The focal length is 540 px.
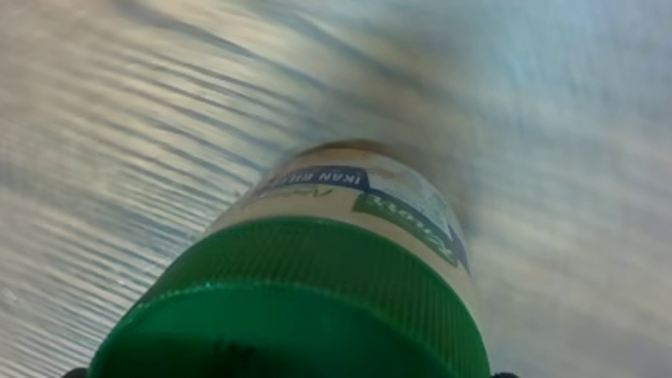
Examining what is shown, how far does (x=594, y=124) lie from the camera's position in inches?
5.91

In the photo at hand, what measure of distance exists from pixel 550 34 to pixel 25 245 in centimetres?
17.6

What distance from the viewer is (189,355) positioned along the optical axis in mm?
69

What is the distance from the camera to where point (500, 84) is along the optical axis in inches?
5.97

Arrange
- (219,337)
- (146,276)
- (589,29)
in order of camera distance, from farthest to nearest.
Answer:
(146,276)
(589,29)
(219,337)

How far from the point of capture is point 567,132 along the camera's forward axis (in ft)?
0.496

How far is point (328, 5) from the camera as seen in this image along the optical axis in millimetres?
154

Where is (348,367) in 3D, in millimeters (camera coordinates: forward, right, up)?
(66, 1, -22)

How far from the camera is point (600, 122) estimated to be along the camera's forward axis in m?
0.150

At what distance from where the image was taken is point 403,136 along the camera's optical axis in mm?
157

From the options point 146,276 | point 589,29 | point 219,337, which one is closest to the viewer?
point 219,337

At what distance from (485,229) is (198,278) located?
0.352 ft

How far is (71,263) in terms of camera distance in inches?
6.97

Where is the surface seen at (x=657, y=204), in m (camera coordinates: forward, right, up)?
(0.151, 0.087, -0.004)

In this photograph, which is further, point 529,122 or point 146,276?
point 146,276

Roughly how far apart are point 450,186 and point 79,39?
0.122 m

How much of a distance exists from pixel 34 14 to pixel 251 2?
7.1cm

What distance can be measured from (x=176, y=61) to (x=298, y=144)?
0.045 m

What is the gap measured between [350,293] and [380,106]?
9.8 cm

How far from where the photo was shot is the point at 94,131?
0.554ft

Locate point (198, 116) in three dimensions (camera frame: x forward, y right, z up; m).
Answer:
(0.164, -0.042, 0.022)

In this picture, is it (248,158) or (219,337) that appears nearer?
(219,337)
